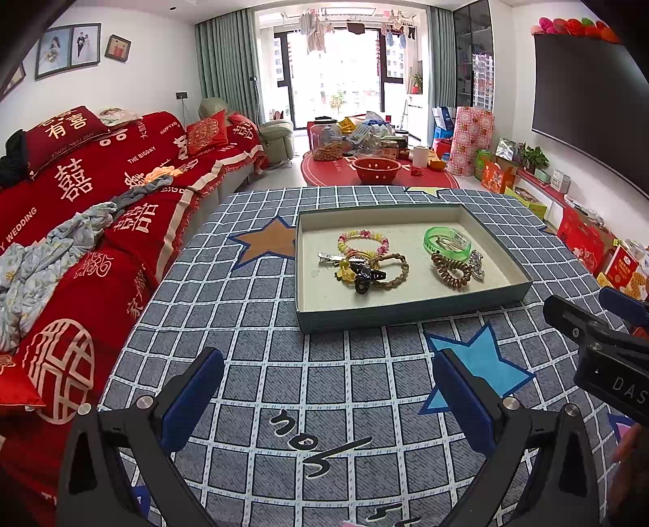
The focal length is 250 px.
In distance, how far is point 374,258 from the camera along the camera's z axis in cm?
30.8

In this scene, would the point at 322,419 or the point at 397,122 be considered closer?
the point at 322,419

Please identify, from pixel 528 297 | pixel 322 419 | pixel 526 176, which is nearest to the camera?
pixel 322 419

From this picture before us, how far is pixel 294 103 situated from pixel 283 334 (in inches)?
193.74

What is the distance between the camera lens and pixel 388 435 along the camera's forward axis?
0.548 ft

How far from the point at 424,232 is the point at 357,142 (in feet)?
3.417

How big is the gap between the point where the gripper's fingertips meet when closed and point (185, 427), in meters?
0.084

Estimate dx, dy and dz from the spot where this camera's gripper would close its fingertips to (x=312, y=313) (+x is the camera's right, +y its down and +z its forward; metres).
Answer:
(-0.014, -0.001, 0.099)

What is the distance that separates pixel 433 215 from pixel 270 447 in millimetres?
410

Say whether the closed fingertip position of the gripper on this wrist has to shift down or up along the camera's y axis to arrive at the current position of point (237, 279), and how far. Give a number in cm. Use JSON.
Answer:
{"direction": "up", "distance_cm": 3.2}

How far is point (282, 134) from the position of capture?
219.9 centimetres

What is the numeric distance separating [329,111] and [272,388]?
194.26 inches

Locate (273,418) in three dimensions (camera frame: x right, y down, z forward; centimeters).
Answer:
(-4.5, 11.9, 18.4)

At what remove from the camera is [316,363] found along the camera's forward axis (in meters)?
0.226

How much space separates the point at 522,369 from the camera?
0.620ft

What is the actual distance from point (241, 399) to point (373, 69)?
16.849 ft

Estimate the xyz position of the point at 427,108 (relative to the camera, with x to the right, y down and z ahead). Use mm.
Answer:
(1364, -2311, 2651)

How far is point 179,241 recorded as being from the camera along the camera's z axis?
96.9 centimetres

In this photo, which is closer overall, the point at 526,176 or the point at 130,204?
the point at 130,204

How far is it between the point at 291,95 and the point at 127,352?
4.940 m

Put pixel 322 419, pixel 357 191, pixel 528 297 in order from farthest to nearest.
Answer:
pixel 357 191
pixel 528 297
pixel 322 419

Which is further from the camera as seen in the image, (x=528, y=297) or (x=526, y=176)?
(x=526, y=176)

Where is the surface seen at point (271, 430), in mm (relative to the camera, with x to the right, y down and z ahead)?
(-47, 127, 176)

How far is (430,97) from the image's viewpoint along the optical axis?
249.7cm

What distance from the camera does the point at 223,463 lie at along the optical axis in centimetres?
15.0

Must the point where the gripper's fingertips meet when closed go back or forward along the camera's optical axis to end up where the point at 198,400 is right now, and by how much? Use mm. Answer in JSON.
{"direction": "back", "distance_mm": 53}

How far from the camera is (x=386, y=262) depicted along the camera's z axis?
0.326 meters
